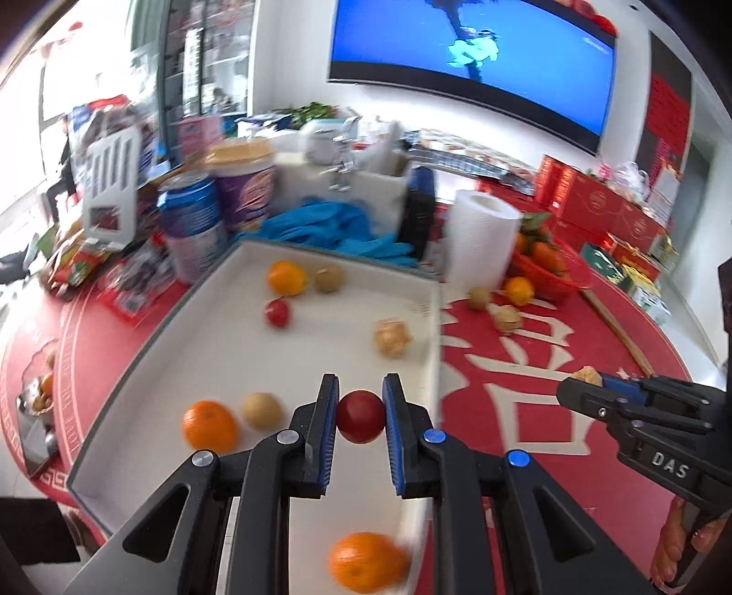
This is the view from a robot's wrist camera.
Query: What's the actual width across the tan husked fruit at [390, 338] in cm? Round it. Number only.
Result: 3
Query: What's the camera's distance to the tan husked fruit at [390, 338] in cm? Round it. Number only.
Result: 21
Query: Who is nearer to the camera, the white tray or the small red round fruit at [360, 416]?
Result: small red round fruit
